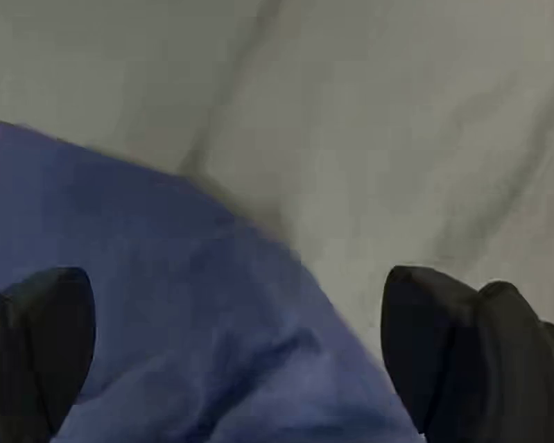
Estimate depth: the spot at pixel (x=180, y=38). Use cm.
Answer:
about 27.7cm
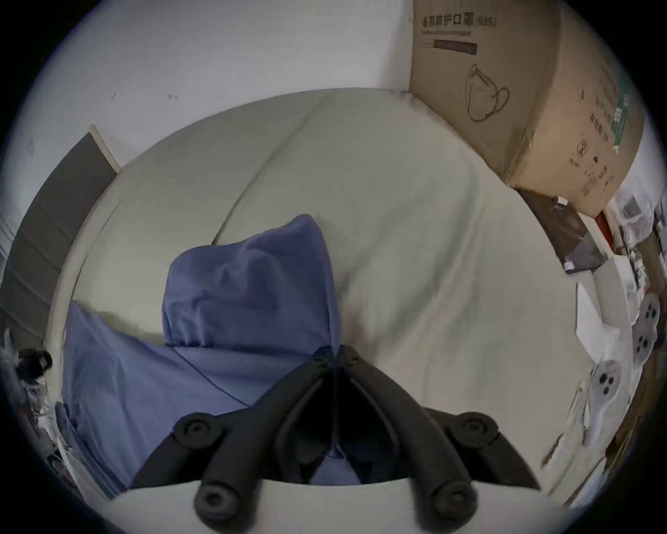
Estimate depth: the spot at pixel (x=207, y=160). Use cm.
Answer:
about 29.1cm
